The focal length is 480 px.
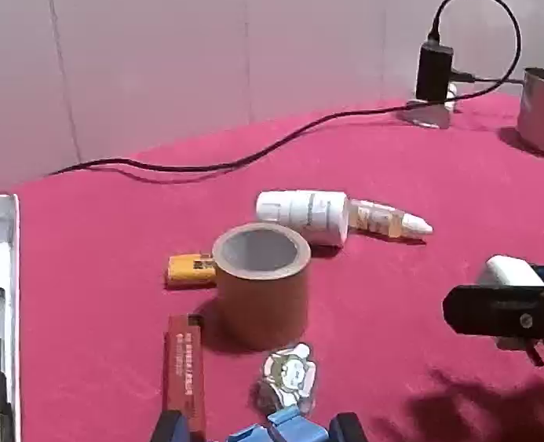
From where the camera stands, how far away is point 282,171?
44.3 centimetres

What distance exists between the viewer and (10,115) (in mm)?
414

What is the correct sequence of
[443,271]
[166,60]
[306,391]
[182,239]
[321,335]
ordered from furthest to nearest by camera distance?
[166,60]
[182,239]
[443,271]
[321,335]
[306,391]

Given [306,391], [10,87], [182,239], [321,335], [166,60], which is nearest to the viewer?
[306,391]

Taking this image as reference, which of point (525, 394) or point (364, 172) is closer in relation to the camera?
point (525, 394)

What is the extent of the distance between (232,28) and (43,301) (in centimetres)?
34.8

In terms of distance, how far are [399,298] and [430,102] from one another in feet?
1.10

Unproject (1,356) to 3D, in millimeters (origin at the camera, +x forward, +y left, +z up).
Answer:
(235, 154, -71)

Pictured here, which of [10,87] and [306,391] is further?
[10,87]

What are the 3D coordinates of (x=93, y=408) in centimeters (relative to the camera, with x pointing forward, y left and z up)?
(21.5, 8.9, -9.0)

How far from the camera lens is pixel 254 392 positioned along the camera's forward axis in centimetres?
22.6

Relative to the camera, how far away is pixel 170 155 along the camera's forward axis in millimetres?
488

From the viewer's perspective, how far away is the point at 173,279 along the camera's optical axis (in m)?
0.29

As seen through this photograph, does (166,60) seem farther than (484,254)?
Yes

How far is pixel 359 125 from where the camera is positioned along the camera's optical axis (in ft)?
1.80

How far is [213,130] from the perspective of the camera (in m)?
0.54

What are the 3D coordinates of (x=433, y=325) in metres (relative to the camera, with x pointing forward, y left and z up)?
(0.266, -0.095, -0.058)

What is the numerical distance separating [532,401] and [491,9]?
26.08 inches

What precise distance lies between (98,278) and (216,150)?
21.9 centimetres

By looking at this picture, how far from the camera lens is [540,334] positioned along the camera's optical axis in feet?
0.47

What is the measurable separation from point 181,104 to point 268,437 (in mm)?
443

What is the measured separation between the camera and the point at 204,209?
38.4 cm

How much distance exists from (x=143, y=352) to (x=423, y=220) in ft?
0.77
